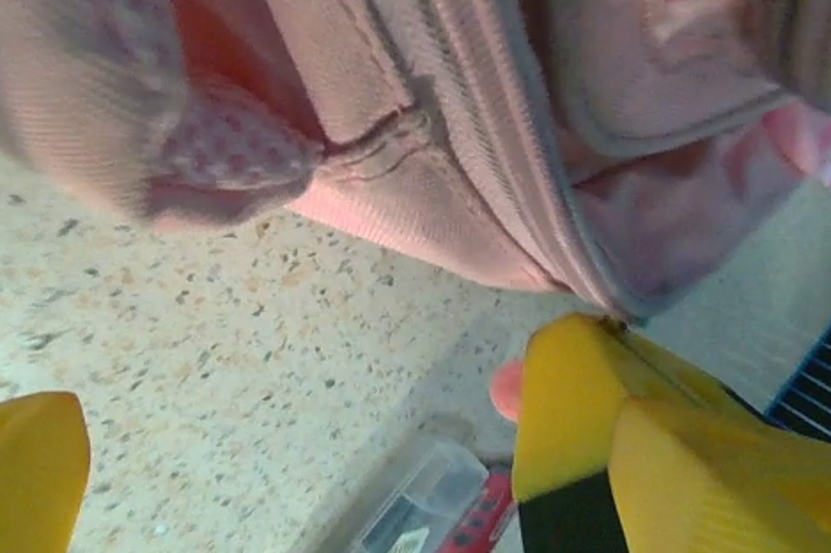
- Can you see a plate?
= no
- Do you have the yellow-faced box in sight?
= no
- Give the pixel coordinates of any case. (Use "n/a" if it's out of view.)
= 390,543
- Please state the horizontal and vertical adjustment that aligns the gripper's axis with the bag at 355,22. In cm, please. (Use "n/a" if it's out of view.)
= 0 right and 5 up
